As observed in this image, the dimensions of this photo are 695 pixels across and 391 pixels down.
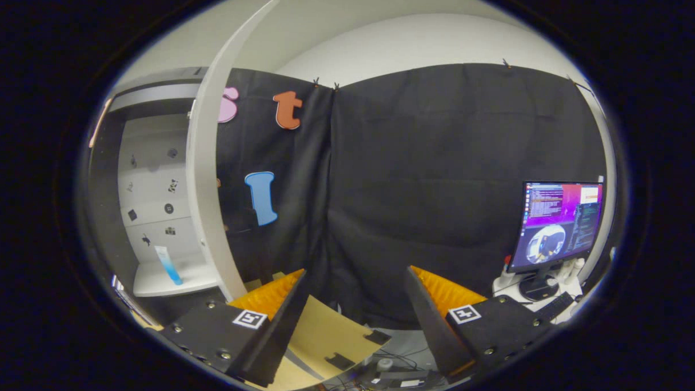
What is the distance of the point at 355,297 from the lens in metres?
1.220

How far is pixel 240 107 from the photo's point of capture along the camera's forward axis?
804 millimetres

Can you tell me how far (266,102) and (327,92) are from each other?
1.660 feet

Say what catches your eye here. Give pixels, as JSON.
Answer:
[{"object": "cabinet", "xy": [159, 175]}, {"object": "dark keyboard", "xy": [556, 306]}, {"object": "white tabletop", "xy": [507, 290]}, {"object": "lit monitor", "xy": [559, 223]}, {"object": "blue-white tube", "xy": [168, 264]}, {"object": "tan cardboard sheet", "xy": [324, 340]}]

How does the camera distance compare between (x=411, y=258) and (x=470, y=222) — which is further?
(x=411, y=258)

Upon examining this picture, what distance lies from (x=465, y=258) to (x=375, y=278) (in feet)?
1.900

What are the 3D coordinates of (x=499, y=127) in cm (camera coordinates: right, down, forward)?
(67.2, -36.0, 57.5)

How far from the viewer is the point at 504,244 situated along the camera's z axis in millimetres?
592

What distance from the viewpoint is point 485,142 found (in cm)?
63.4

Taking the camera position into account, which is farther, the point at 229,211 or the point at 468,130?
the point at 229,211

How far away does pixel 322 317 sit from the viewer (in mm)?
593

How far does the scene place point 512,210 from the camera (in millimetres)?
569

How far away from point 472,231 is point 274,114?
1.275 m

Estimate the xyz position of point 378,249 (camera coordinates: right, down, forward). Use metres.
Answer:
(0.176, 0.361, 1.041)

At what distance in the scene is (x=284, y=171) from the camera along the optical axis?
1080mm

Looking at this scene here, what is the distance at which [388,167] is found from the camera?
972 millimetres

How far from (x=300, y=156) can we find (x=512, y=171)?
116.0 centimetres
